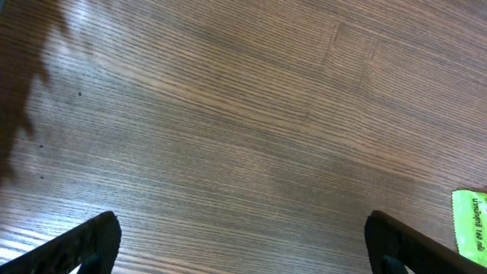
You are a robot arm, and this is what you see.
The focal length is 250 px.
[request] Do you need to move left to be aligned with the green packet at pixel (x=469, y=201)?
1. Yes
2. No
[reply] 2.
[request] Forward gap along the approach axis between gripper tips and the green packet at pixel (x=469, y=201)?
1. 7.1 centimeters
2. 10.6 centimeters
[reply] 2.
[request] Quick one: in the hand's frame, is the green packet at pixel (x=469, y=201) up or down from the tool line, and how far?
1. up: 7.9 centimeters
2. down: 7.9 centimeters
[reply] 2.
